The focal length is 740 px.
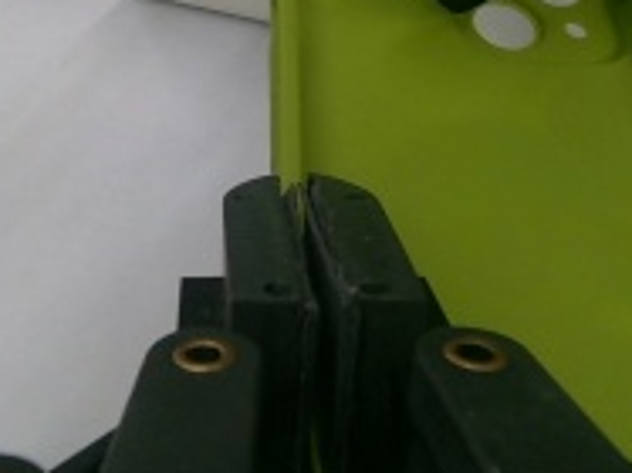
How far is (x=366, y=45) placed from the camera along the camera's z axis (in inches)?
5.27

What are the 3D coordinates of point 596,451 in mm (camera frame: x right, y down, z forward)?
(20, 16, 58)

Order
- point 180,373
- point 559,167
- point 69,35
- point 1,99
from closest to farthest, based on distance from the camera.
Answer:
point 180,373 < point 559,167 < point 1,99 < point 69,35

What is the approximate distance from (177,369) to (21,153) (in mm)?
288

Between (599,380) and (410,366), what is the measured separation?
1.73 inches

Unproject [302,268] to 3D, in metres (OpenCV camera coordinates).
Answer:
(-0.002, 0.003, 0.081)

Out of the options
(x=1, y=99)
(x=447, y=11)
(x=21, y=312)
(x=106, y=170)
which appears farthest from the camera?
(x=1, y=99)

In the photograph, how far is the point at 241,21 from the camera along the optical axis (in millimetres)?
363

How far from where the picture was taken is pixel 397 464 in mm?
79

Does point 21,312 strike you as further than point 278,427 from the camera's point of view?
Yes

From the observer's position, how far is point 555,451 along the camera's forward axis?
0.06 meters

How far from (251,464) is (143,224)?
238 millimetres

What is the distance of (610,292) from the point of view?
4.34 inches

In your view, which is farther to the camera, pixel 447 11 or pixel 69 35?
pixel 69 35

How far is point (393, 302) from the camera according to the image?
7.5cm

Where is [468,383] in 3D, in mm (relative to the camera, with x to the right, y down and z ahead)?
(13, 12, 66)

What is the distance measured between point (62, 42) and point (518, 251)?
32.9cm

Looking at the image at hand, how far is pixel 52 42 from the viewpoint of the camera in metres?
0.38

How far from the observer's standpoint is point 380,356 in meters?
0.08

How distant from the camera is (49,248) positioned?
0.930 ft

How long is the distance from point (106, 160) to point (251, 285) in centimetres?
25.3

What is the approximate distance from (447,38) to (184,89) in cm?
21.6

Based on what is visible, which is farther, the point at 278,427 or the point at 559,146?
the point at 559,146
